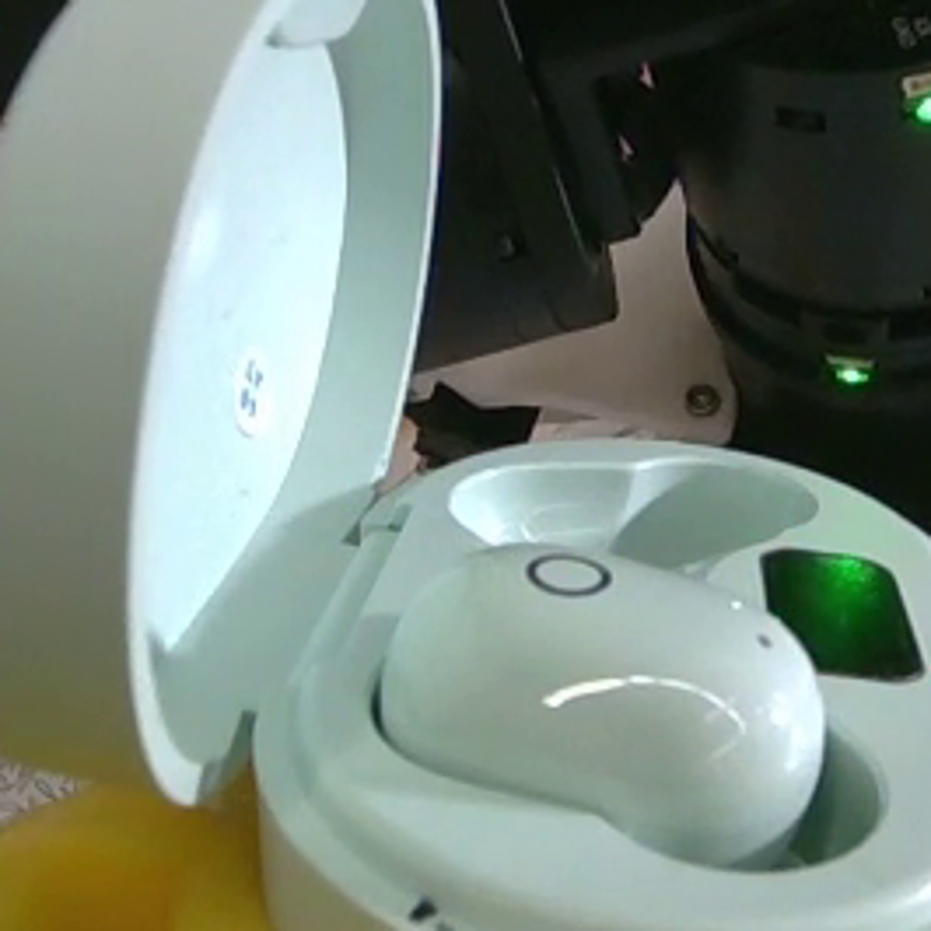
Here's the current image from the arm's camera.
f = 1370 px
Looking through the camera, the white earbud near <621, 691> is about 6 cm away.
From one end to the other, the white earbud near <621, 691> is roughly 2 cm.
